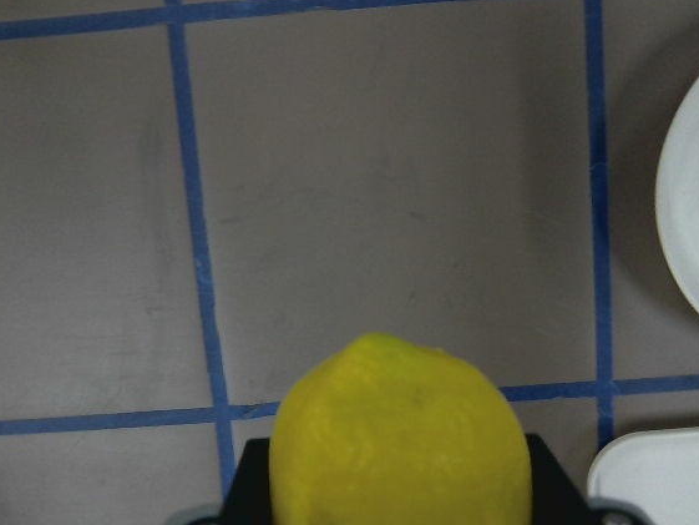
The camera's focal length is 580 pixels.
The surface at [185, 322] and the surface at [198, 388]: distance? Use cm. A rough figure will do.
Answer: Approx. 4 cm.
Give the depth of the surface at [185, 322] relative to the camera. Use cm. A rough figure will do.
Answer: Approx. 36 cm.
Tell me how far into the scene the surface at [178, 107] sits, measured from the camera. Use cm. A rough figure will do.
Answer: Approx. 34 cm.
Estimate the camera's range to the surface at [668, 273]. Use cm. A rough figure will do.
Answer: Approx. 35 cm.
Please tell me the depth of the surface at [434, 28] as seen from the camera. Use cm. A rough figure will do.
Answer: Approx. 33 cm.
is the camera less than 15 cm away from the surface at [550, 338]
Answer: No.
